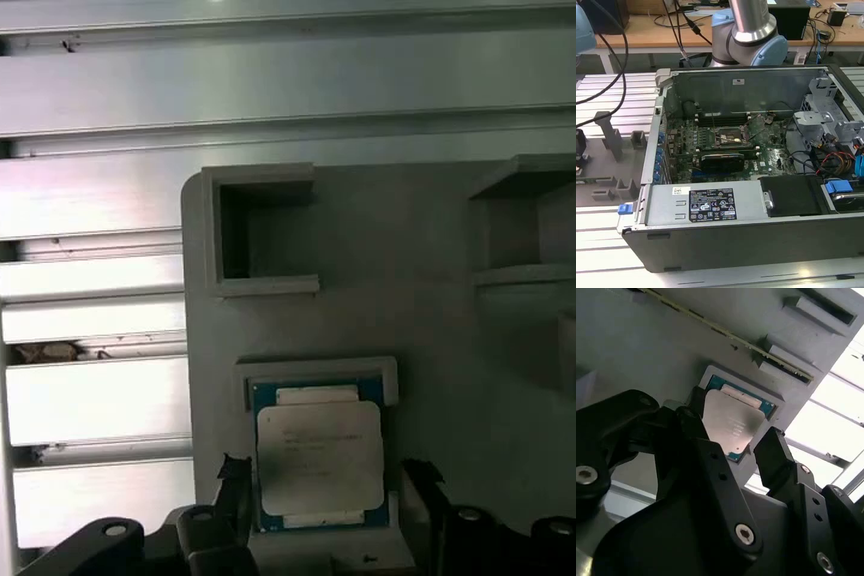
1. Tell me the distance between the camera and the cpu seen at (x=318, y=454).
16.3cm
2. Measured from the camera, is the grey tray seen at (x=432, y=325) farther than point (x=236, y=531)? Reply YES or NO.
YES
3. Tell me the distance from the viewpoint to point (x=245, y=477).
13.8cm
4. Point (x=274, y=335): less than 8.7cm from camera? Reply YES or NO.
NO
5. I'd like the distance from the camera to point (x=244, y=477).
13.8cm
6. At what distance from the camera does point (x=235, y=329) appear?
17.8cm
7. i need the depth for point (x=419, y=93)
18.5cm
